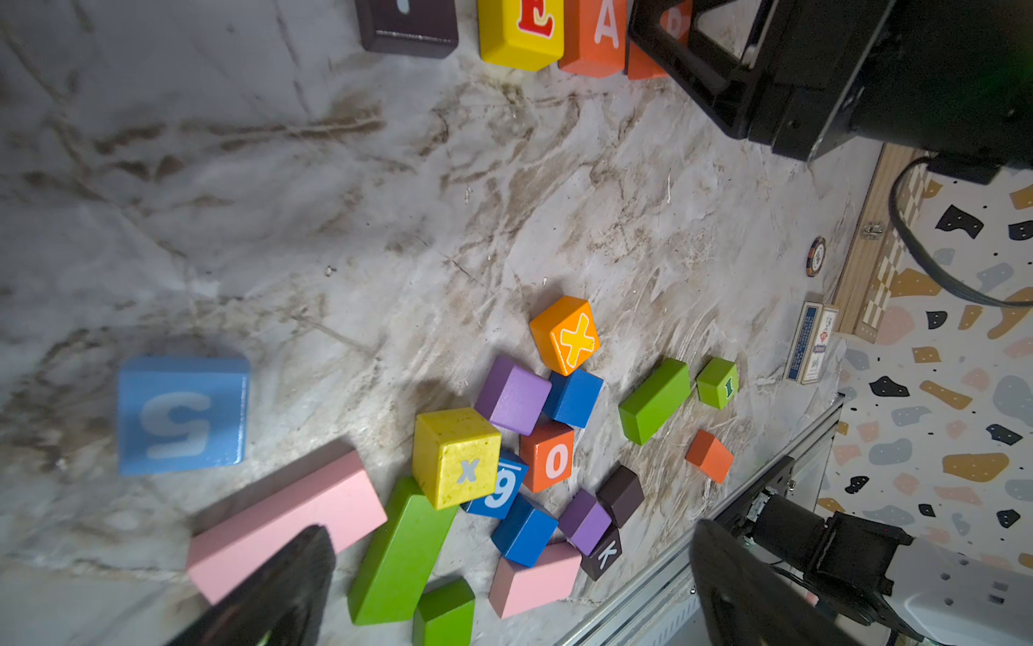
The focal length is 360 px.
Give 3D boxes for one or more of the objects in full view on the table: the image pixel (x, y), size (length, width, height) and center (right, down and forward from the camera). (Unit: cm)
- yellow letter cube: [456, 453], [3.1, 3.0, 3.1], [-3.1, 5.3, 16.4] cm

